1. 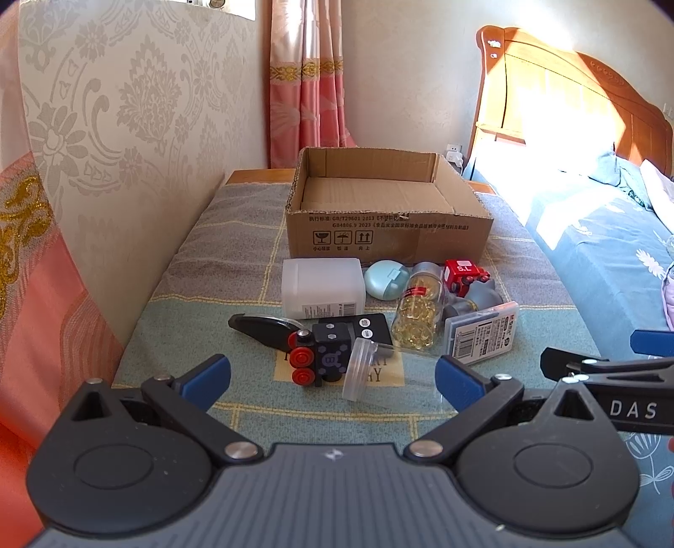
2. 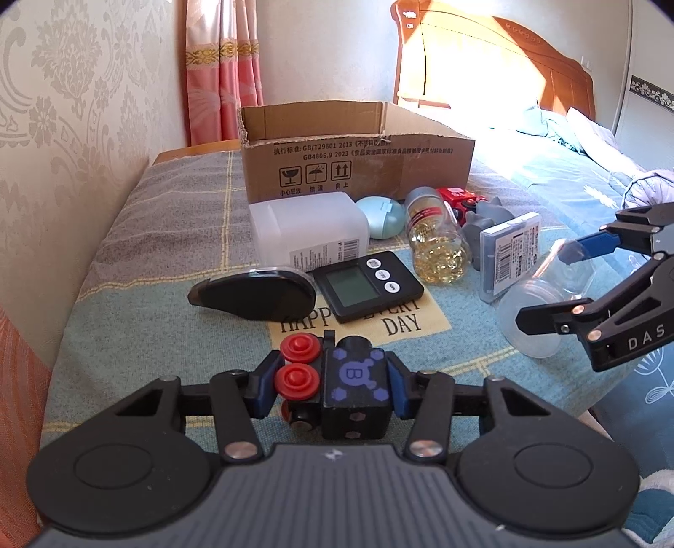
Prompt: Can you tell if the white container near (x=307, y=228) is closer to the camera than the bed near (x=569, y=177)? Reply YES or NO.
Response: YES

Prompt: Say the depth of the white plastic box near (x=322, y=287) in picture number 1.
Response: 30.7 cm

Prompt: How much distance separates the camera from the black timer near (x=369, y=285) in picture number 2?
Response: 22.2 cm

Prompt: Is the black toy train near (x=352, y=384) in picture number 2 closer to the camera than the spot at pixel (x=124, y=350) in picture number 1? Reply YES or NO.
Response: YES

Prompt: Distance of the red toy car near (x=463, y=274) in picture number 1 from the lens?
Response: 34.5 cm

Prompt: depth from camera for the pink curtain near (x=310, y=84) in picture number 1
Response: 84.4 cm

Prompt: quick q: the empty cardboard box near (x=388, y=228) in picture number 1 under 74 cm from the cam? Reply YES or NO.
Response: YES

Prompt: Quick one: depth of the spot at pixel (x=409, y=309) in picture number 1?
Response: 28.7 cm

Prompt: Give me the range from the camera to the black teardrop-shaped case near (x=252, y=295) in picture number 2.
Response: 19.1 cm

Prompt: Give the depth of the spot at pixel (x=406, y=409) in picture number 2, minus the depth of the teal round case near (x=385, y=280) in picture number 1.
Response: -24.3 cm

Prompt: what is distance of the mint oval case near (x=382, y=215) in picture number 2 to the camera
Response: 26.9 cm

